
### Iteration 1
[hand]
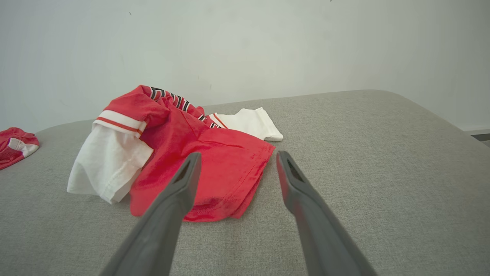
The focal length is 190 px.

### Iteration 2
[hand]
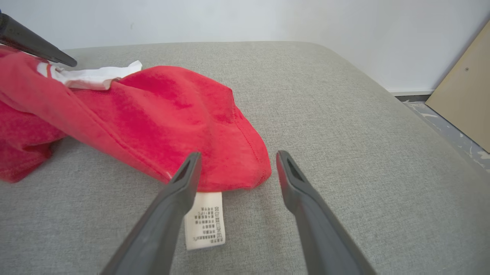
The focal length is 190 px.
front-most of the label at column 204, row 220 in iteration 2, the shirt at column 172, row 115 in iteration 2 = The label.
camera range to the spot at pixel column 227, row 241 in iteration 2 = 14 centimetres.
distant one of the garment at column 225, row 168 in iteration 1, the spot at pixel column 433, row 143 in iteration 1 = The spot at pixel column 433, row 143 in iteration 1.
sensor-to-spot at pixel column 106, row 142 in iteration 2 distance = 14 centimetres.
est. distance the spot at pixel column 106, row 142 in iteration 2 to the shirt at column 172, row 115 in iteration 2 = 6 centimetres.
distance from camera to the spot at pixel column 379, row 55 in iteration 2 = 68 centimetres.
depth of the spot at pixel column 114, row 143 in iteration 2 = 14 centimetres.
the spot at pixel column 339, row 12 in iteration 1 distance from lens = 51 centimetres.
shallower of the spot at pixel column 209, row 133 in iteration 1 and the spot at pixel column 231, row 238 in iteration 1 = The spot at pixel column 231, row 238 in iteration 1.
